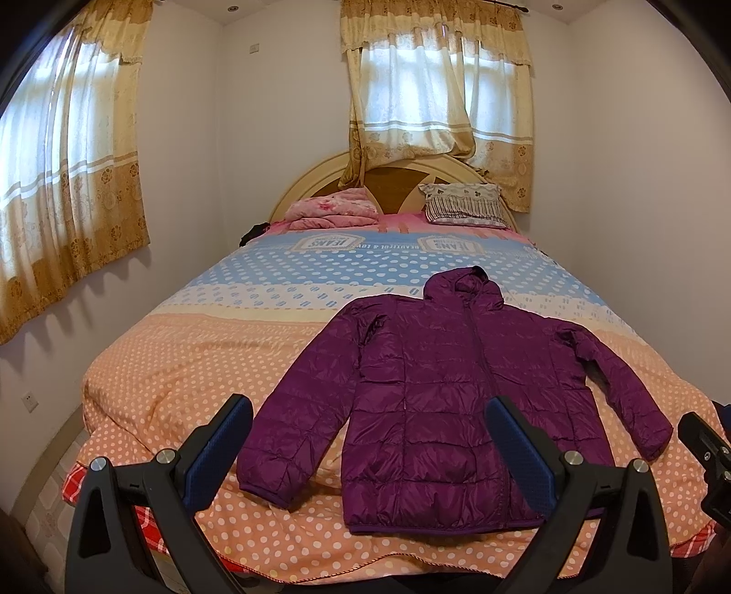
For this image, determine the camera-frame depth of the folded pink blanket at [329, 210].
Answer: 1.58 m
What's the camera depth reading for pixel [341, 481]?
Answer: 0.31 m
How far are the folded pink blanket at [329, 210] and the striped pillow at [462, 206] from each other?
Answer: 0.86 m
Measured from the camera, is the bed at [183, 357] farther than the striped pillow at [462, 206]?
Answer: No
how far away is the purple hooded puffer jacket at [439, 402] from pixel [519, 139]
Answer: 2.12 m
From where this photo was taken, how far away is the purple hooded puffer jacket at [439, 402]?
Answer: 0.40 m
